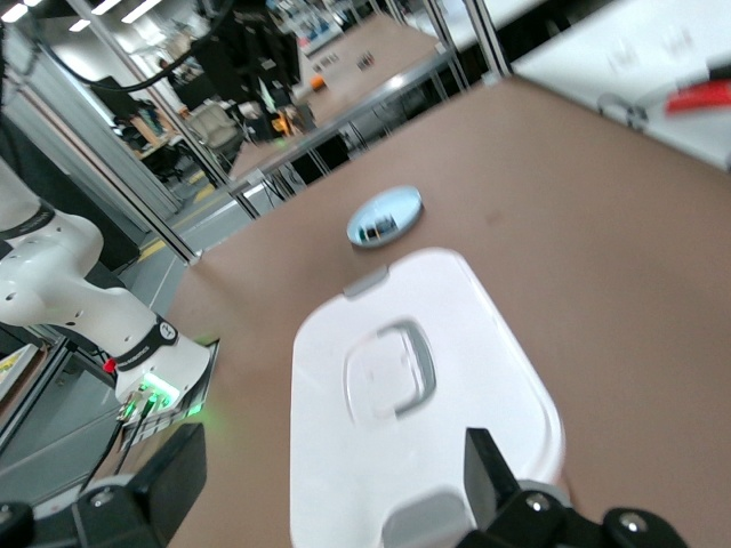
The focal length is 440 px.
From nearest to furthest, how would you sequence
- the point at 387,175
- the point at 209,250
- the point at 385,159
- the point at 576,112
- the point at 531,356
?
1. the point at 531,356
2. the point at 576,112
3. the point at 387,175
4. the point at 385,159
5. the point at 209,250

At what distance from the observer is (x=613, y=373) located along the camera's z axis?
1.582 feet

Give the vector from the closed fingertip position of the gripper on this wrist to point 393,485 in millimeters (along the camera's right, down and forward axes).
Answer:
(30, 102, 176)

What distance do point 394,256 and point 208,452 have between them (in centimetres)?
48.6

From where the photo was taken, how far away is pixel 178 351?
2.843 feet

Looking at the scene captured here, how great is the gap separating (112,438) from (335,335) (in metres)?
0.702

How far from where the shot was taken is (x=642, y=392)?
453 millimetres

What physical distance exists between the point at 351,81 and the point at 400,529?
2.316 meters

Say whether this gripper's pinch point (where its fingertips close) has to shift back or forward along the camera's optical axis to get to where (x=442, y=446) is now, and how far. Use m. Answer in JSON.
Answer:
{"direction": "forward", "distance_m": 0.178}

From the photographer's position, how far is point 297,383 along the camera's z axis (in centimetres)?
63.2

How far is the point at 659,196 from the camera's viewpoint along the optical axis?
0.634m

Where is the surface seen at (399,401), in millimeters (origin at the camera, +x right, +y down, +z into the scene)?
(28, 113, 396)

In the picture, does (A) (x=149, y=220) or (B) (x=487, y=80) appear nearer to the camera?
(B) (x=487, y=80)

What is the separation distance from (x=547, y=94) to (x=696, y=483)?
0.913 metres

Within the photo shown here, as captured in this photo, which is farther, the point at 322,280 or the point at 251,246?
the point at 251,246

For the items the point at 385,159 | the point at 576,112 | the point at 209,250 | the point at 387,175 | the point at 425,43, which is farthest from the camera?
the point at 425,43

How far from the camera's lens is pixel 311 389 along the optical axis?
1.544 ft

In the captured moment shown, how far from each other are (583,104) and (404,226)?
1.507ft

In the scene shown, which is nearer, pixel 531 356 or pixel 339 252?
pixel 531 356

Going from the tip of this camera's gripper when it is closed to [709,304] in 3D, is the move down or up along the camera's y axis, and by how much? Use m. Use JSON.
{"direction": "up", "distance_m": 0.028}

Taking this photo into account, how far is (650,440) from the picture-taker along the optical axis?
1.368 ft

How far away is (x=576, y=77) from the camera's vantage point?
1034mm

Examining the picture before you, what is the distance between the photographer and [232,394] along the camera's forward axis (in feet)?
2.708

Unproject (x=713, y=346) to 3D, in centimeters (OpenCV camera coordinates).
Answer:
(35.4, 7.3, 45.0)

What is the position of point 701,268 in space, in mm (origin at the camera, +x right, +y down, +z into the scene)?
(395, -8, 519)

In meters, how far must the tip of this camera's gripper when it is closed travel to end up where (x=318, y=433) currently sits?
0.276

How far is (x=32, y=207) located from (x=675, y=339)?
921mm
